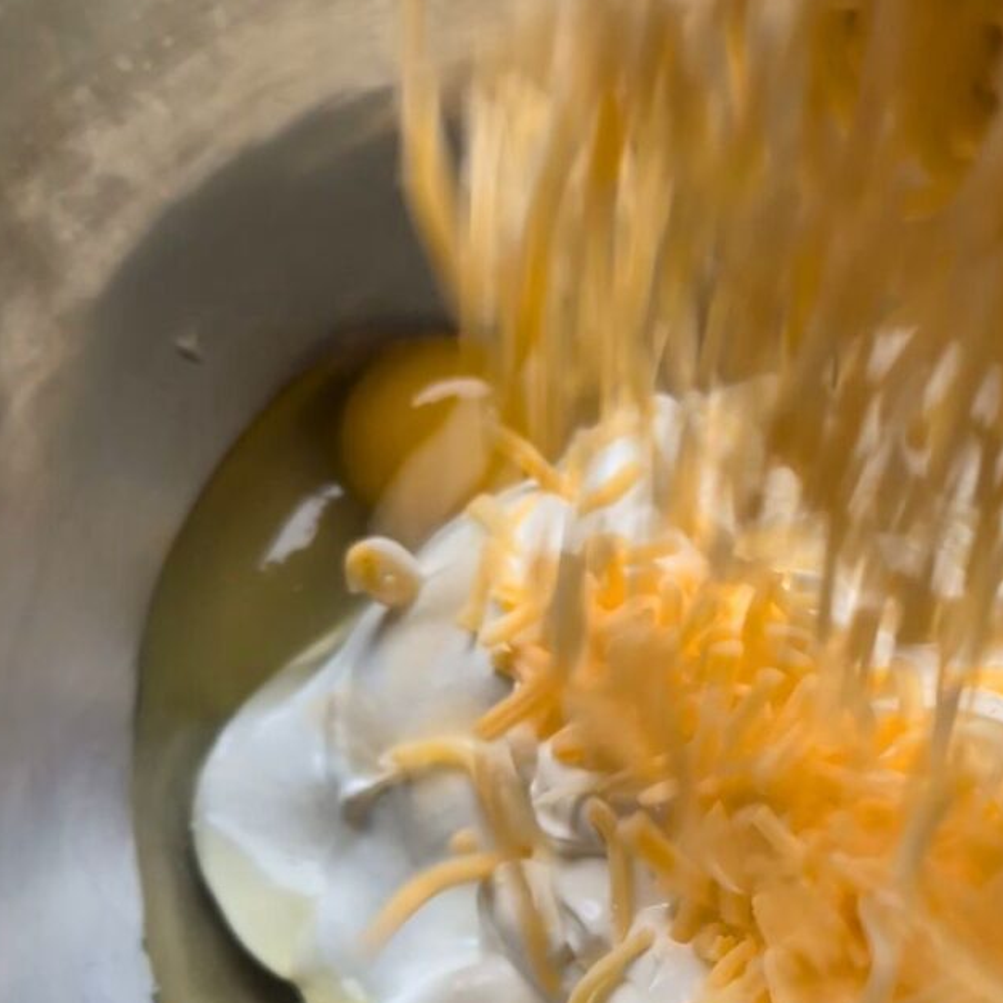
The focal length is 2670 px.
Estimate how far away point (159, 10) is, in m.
0.439
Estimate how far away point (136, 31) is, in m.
0.438
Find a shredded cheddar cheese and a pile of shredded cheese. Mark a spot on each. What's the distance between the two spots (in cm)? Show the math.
Shredded cheddar cheese: pixel (430, 891), depth ≈ 40.2 cm
Pile of shredded cheese: pixel (840, 835), depth ≈ 36.5 cm
Difference in the image plane ≈ 6.2 cm
Depth difference = 40.2 − 36.5 = 3.7 cm
Total distance = √(difference in the image plane² + depth difference²) = √(6.2² + 3.7²) = 7.2 cm
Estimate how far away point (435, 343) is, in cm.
48.4
